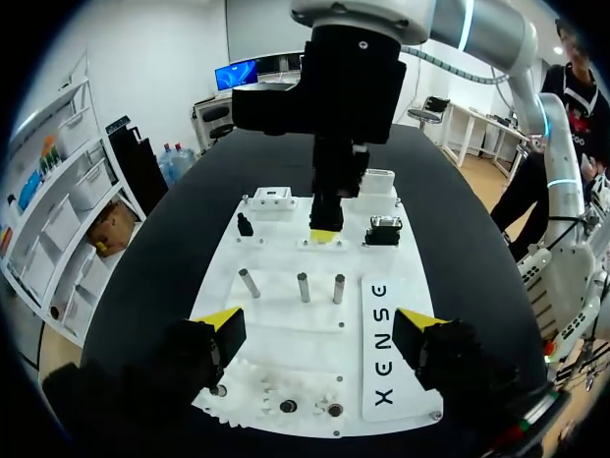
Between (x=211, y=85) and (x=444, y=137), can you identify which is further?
(x=211, y=85)

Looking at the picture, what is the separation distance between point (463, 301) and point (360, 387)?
5.81 inches

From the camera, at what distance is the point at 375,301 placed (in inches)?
7.29

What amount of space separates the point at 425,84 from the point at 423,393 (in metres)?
3.010

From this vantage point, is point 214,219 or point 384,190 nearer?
point 384,190

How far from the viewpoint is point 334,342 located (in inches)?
6.28

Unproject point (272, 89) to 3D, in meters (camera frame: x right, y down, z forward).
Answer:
(-0.020, -0.080, 0.099)

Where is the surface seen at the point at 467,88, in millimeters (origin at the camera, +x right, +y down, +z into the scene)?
(1772, -1612, 1366)

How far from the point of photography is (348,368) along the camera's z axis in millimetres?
141

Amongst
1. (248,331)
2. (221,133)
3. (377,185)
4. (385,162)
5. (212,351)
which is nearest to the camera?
(212,351)

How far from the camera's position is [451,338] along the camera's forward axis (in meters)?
0.056

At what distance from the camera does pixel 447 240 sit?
238mm

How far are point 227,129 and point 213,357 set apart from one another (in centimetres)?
215.5

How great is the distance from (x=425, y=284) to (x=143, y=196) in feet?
5.818

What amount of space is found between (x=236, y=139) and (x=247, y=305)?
574 millimetres

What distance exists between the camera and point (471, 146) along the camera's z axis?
2.099m

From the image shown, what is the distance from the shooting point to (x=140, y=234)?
0.303 metres

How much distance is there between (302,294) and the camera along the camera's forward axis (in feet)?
0.581

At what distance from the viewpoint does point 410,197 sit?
0.313 m

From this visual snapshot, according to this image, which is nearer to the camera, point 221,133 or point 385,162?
point 385,162

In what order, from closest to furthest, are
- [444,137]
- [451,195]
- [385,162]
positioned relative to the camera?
[451,195]
[385,162]
[444,137]

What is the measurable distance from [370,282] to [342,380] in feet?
0.343

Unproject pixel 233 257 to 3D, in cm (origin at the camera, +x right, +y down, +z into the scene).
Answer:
(-8.8, 3.4, 24.2)
